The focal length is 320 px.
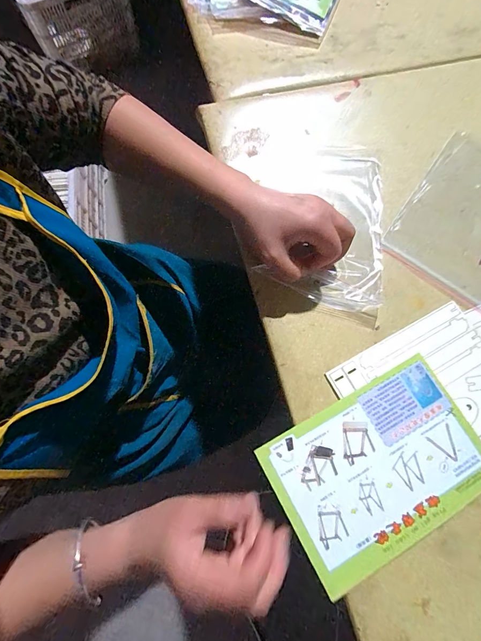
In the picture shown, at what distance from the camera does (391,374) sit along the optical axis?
1.161 feet

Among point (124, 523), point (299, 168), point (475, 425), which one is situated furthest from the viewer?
point (299, 168)

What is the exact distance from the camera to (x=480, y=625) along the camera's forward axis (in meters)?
0.307

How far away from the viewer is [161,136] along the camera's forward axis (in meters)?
0.334

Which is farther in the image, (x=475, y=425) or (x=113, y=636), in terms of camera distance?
(x=113, y=636)

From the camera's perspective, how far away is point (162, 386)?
46.9cm

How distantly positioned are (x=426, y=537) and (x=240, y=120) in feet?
1.727

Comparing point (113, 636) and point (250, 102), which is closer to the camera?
point (250, 102)

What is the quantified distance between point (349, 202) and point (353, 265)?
92 mm

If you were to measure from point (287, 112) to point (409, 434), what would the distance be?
440 millimetres

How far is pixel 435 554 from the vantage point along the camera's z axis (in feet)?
1.051

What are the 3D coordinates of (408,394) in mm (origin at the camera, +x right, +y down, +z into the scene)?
(179, 77, 350)

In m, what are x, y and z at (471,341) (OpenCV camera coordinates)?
(0.261, 0.021, 0.370)

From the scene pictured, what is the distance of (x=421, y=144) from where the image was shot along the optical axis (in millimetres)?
434

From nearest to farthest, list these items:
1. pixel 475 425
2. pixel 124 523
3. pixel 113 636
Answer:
pixel 124 523 < pixel 475 425 < pixel 113 636

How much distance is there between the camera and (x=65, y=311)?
0.278m

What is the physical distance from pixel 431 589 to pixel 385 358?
0.212 meters

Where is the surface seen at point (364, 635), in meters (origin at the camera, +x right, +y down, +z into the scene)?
(0.108, 0.275, 0.298)

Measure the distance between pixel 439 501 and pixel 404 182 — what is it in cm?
37.2

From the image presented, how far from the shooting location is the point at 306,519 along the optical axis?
0.319 metres

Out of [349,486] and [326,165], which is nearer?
[349,486]

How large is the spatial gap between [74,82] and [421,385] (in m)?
0.471

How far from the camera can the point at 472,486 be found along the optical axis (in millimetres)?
331
